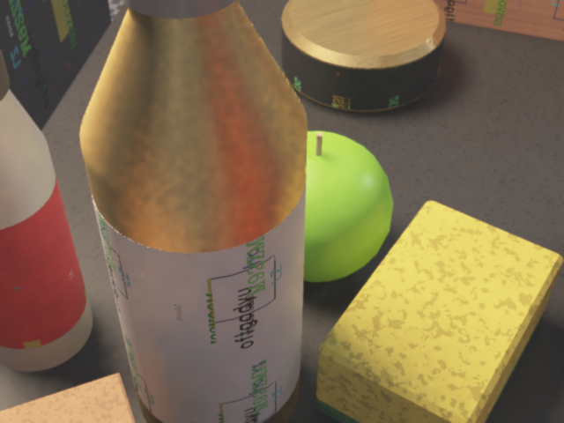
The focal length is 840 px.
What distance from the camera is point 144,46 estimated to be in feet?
0.64

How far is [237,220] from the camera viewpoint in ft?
0.70

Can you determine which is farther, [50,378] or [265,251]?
[50,378]

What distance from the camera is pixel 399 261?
31.1cm

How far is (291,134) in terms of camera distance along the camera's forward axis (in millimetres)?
217

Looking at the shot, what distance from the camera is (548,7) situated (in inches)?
18.29

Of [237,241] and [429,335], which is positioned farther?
[429,335]

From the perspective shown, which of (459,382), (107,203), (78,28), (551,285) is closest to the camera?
(107,203)

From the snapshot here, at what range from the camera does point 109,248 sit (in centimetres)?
23.7

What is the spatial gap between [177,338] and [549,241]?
194mm

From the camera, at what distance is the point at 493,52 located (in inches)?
18.49

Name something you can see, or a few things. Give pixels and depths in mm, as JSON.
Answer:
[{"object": "can", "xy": [362, 51], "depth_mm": 410}]

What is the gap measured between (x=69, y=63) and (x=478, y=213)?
2.191ft

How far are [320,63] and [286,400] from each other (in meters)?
0.18

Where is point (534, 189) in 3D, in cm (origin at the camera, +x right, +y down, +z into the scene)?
(11.8, -1.1, 39.3)

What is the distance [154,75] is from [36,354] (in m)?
0.16

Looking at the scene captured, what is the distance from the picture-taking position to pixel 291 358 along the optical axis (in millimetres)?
282

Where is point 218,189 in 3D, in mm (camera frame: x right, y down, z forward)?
(-16, -5, 206)
